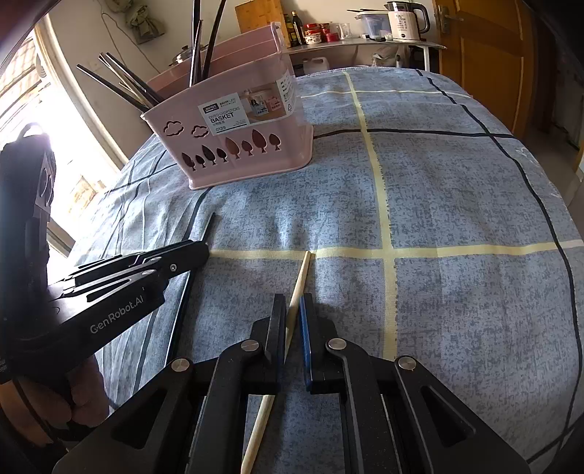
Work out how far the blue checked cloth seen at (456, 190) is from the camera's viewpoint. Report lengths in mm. 136 millimetres
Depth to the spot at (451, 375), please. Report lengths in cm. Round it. 8 centimetres
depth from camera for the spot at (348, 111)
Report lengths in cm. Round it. 25 centimetres
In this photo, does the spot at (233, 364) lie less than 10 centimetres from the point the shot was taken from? yes
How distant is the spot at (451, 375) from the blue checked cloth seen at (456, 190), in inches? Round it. 5 inches
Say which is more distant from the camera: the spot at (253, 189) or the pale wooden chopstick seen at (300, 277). the spot at (253, 189)
